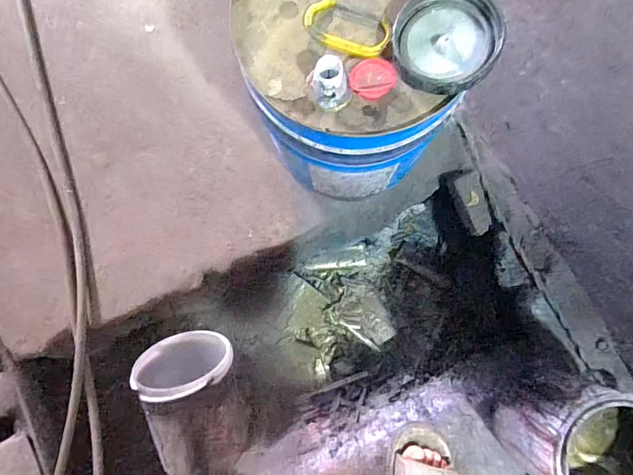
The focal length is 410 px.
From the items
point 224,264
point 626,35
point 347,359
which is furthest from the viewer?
point 347,359

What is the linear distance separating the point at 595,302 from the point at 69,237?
929mm

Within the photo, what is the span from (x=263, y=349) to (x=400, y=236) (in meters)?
0.422

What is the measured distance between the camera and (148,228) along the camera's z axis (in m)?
0.761

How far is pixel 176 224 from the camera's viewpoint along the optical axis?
2.494 ft

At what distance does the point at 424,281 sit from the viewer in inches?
37.94

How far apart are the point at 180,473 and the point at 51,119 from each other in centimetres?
71.5

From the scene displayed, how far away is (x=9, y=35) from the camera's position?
817 millimetres

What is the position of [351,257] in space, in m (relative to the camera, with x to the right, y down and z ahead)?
(0.083, 0.047, 0.954)

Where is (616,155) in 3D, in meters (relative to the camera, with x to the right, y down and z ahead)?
(0.366, -0.100, 0.496)

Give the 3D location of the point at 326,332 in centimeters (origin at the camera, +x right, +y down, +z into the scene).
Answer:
(2.3, 21.5, 92.4)

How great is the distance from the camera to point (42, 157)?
777mm

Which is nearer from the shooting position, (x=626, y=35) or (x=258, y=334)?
(x=626, y=35)

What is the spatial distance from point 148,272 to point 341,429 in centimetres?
49.4

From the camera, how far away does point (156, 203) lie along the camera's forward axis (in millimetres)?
768

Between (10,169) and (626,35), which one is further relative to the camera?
(10,169)

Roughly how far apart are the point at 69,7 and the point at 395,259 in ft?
2.859

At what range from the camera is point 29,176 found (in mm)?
777

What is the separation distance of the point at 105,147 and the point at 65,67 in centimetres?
18.9

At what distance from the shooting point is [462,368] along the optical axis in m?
0.816

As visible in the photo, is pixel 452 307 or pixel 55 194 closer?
pixel 55 194

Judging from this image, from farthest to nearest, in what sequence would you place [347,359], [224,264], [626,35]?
[347,359] → [224,264] → [626,35]

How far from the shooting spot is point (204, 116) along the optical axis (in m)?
0.784
